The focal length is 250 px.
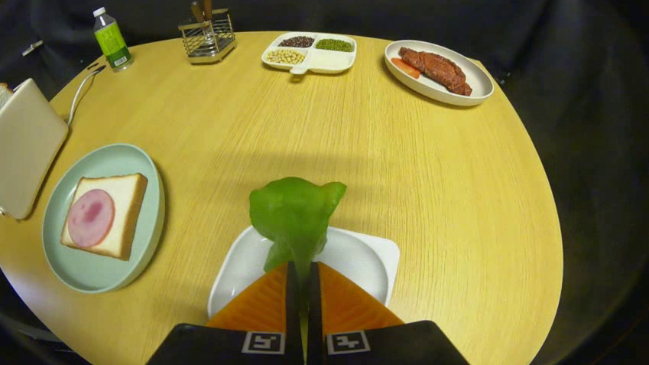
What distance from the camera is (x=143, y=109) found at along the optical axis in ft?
1.018

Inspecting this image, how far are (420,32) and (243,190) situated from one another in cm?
59.0

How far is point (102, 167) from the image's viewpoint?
22.7cm

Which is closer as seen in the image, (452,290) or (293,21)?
(452,290)

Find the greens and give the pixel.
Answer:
(295, 218)

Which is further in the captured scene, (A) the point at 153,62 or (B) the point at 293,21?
(B) the point at 293,21

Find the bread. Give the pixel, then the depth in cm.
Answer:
(124, 211), 18.5 cm

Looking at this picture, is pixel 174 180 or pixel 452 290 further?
pixel 174 180

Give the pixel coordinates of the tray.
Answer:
(368,256)

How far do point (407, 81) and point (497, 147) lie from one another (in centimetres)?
16.9

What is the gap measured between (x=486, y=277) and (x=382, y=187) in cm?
15.4

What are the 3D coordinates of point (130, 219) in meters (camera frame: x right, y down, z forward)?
(-0.187, 0.045, 0.188)

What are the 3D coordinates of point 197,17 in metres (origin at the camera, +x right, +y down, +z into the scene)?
(-0.197, -0.298, 0.274)

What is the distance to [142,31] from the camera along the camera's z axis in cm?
46.7

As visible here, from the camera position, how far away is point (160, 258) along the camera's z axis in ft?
0.621

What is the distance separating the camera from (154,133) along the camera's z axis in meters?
0.280

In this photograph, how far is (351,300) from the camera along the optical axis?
0.106 metres

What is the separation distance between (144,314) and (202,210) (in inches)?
5.38

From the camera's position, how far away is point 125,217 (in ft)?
0.600

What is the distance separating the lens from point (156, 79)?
36.3cm
